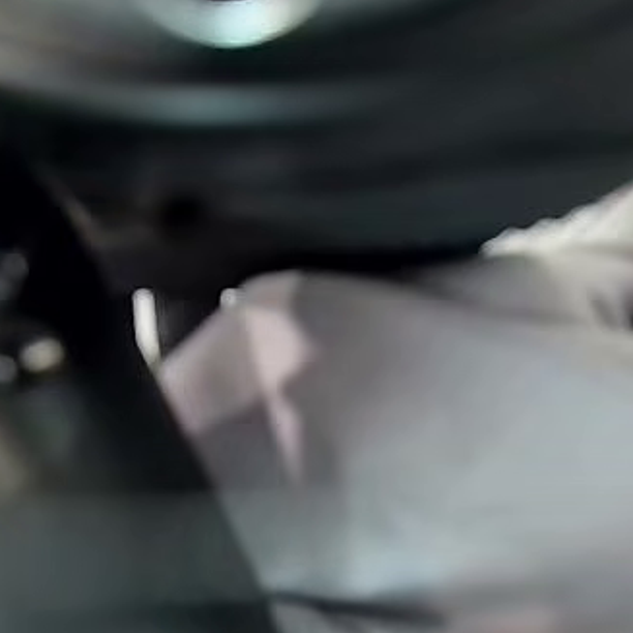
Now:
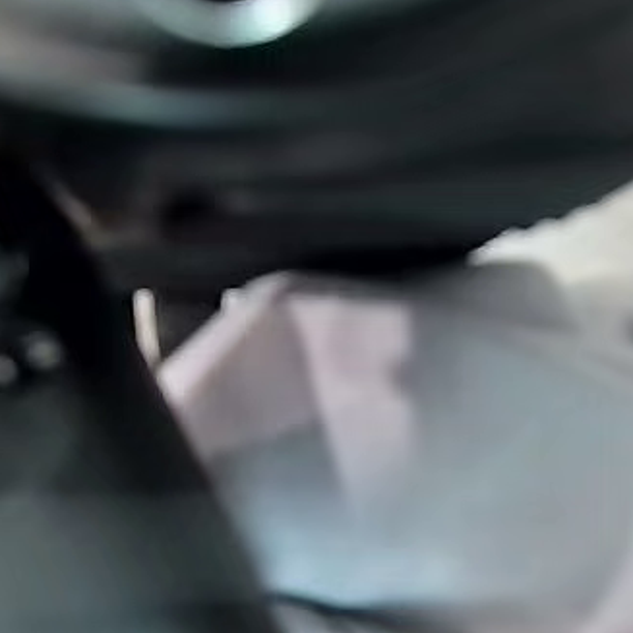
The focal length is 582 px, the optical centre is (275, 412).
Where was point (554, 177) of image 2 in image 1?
on the gripper
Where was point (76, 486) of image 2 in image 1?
on the gripper
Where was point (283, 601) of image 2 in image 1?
moved
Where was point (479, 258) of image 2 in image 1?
on the gripper
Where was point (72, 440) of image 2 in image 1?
on the gripper
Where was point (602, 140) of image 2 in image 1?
on the gripper
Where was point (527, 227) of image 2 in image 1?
on the gripper
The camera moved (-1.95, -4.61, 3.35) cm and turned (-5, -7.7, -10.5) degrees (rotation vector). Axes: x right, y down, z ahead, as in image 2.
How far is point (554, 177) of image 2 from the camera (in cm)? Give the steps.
Same point in image 1: it moves with the camera, so can't triangulate
Depth by eye ≈ 7.1 cm
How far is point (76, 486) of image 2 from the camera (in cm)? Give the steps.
Same point in image 1: it moves with the camera, so can't triangulate
Depth by eye ≈ 6.1 cm
